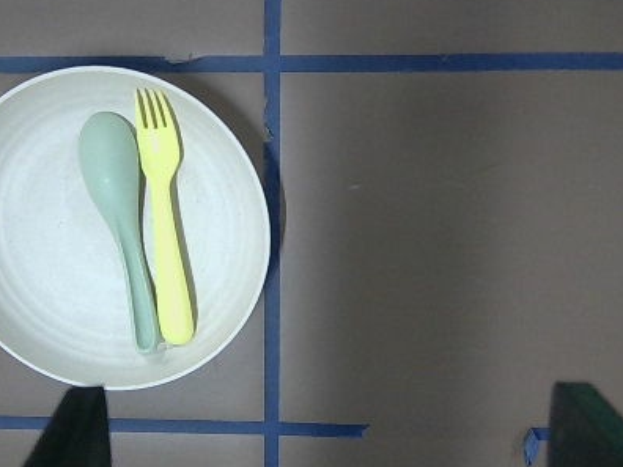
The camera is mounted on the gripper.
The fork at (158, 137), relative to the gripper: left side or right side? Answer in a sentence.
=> To bring the tool in line with the fork at (158, 137), nudge it left.
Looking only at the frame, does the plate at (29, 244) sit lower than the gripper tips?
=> No.
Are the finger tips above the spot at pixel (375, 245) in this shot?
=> No.
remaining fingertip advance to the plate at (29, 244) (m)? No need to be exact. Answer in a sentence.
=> The gripper's remaining advance to be level with the plate at (29, 244) is 0.30 m.
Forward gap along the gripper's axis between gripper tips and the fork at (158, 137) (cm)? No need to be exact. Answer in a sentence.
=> Along the gripper's pointing direction, the fork at (158, 137) lies ahead of the fingertips by 28 cm.
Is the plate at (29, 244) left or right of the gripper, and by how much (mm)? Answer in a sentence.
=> The off-center distance of the plate at (29, 244) from the gripper centerline is 173 mm left.
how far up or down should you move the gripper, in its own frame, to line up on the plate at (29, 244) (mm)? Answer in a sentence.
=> The up/down move of the end effector in its own frame that lines it up with the plate at (29, 244) is 37 mm down.
